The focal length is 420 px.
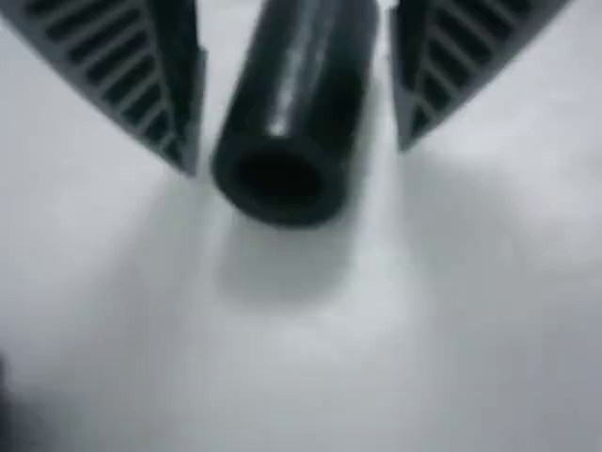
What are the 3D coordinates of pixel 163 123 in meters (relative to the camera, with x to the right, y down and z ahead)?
(-0.030, -0.021, 0.087)

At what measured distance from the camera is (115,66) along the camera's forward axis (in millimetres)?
70

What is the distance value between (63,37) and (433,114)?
0.062m

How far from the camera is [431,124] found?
3.29 inches

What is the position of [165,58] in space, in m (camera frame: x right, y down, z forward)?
(-0.025, -0.028, 0.071)

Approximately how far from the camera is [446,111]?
0.078 metres

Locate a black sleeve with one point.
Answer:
(287, 104)

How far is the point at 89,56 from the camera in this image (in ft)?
0.214

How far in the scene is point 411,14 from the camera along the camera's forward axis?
7.2cm

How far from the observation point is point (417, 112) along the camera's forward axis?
0.086 meters

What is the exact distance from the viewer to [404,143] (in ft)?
0.310

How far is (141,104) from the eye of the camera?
0.080 meters
